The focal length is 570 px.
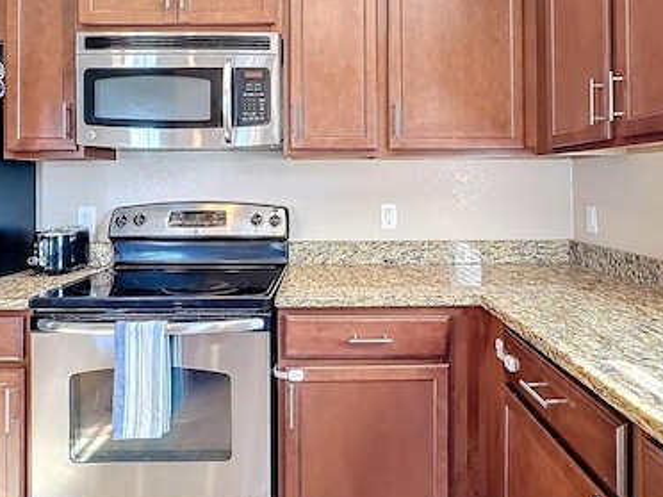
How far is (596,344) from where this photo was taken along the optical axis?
1250 millimetres

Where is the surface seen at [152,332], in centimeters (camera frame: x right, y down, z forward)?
(-53, 24, 175)

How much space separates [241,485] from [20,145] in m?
1.43

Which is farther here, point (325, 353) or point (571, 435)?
point (325, 353)

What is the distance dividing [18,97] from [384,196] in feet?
4.81

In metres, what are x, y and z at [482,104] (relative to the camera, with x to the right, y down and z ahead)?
(0.57, -0.54, 2.10)

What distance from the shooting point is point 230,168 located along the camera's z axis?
7.94ft

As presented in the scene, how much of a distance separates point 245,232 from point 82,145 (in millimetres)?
703

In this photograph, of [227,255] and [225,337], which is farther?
[227,255]

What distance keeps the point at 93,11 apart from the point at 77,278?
3.13 feet

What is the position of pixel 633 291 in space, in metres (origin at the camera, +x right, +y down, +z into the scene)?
(0.94, 0.13, 1.81)

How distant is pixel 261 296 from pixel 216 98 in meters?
0.71

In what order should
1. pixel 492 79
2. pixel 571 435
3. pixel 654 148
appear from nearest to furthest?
pixel 571 435 < pixel 654 148 < pixel 492 79

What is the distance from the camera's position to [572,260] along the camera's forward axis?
2.43m

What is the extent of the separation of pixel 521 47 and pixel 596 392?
1.42 metres

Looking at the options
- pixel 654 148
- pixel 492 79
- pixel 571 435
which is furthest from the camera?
pixel 492 79

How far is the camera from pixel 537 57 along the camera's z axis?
2036 mm

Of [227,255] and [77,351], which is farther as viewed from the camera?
[227,255]

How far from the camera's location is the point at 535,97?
6.81 ft

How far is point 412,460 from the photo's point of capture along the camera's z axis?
6.20 feet

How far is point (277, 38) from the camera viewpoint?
6.41ft

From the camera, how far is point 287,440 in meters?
1.88

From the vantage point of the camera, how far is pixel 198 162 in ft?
7.94
